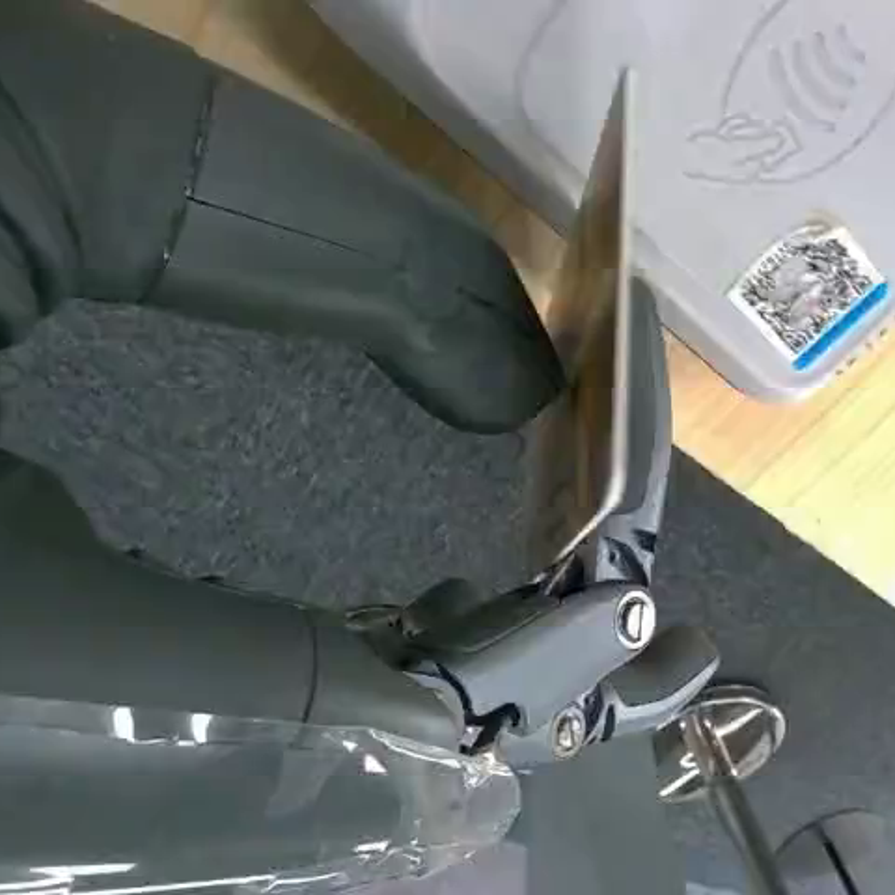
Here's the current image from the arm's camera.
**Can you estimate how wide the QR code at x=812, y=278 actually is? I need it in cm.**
2.1cm

